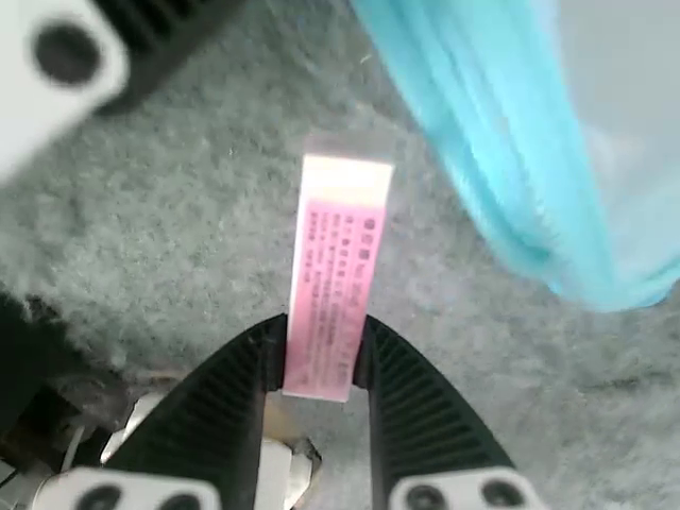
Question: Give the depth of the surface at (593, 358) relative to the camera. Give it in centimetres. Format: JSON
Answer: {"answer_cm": 22.2}

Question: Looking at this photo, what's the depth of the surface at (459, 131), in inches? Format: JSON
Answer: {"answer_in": 6.6}

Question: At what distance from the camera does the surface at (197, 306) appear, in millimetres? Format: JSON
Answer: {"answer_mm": 218}

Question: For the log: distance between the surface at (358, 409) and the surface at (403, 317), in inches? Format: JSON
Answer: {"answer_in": 2.5}

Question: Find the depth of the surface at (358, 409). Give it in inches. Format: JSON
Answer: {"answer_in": 9.7}

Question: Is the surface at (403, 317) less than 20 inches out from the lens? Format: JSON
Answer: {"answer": true}

